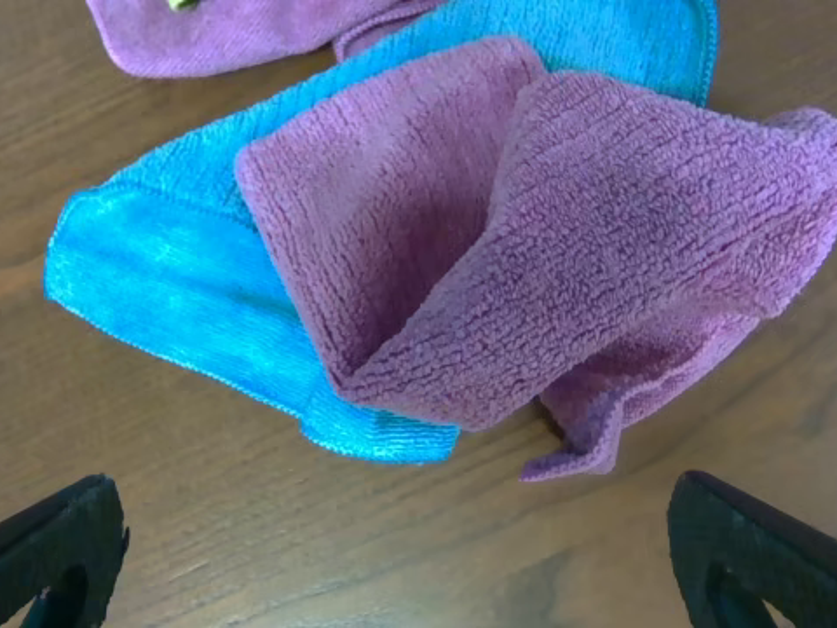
Find the left/right offset of the purple cloth at (x=227, y=35) relative to the tips of the gripper. Measure in mm. Roughly is fine. Number only. Use signs: + is right.

-72

hey which is nearer the gripper tips, the blue cloth at (x=161, y=273) or the mauve cloth at (x=544, y=243)?

mauve cloth

How far ahead along the tool axis is the purple cloth at (x=227, y=35) from the TCP (mm)? Roughly is fine. Number only.

203

